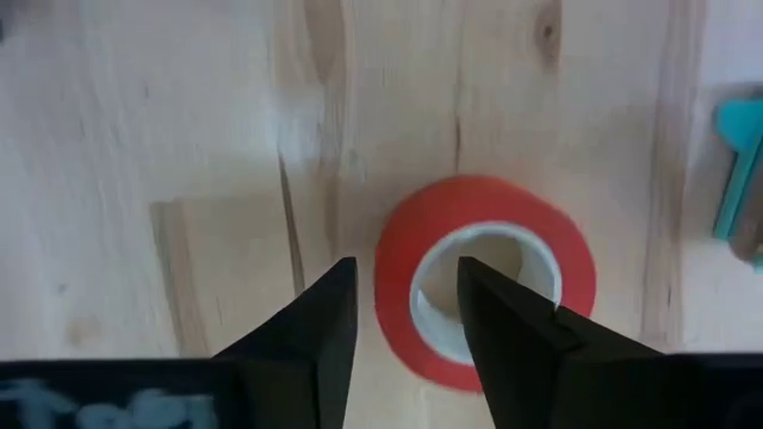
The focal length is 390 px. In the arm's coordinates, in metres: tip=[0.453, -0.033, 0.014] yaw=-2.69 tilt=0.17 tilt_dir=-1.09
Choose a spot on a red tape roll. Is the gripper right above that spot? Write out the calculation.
Red tape roll: at (489, 209)
Going straight down, the gripper lands at: (415, 269)
Offset right in the picture ≈ 0.022 m
Offset up in the picture ≈ 0.018 m
Picture right, in the arm's axes = (cos(yaw), sin(yaw)) = (cos(-2.69), sin(-2.69)) = (-0.900, -0.436)
Picture up, in the arm's axes = (-sin(yaw), cos(yaw)) = (0.436, -0.900)
Move = offset right × picture right + offset up × picture up = 0.022 × (-0.900, -0.436) + 0.018 × (0.436, -0.900) = (-0.012, -0.026) m
Goal = tip + move = (0.453, -0.033) + (-0.012, -0.026) = (0.441, -0.059) m
Length of the move = √((-0.012)² + (-0.026)²) = 0.029 m
Lined up (within 0.02 m)? 0.029 ≥ 0.02, so no
